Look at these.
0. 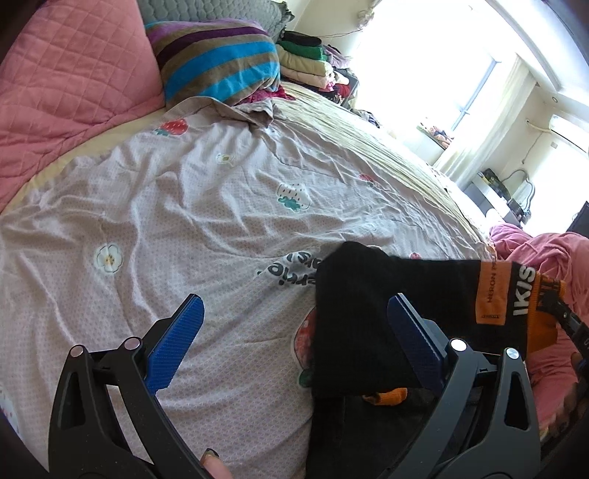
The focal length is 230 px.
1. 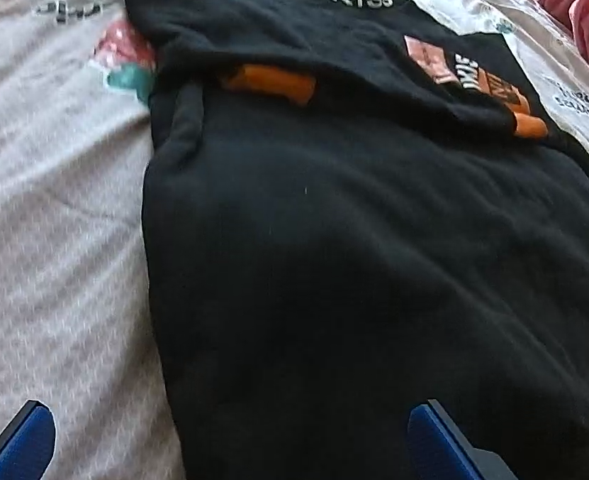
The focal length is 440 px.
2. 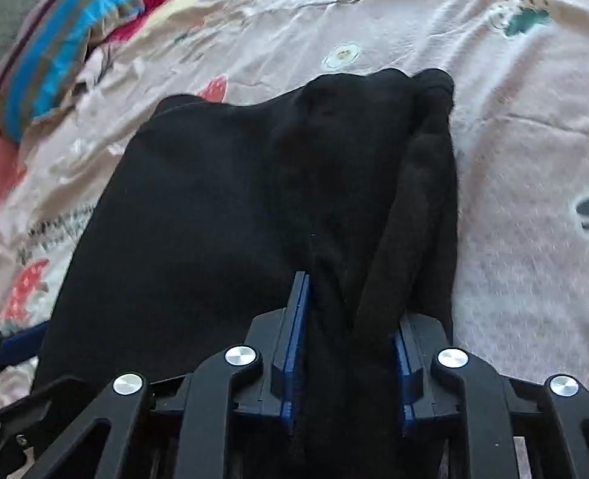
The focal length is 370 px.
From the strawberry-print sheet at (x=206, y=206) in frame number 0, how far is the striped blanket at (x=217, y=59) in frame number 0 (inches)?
17.7
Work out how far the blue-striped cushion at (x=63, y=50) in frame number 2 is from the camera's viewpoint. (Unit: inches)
27.5
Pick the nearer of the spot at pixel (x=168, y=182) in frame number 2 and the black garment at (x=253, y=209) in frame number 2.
black garment at (x=253, y=209) in frame number 2
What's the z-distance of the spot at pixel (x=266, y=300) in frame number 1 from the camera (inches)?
5.8
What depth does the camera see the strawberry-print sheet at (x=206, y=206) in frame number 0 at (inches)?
10.6
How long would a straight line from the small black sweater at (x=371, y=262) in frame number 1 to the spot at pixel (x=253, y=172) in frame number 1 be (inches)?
2.4
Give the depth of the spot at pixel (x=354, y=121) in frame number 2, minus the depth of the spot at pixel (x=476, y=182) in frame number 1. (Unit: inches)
-4.8
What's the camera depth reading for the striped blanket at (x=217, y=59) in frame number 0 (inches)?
16.8
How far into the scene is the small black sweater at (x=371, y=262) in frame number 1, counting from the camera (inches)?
6.8
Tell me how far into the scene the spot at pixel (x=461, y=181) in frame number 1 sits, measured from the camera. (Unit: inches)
9.8
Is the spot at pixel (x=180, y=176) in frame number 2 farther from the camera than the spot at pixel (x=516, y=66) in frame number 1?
No.
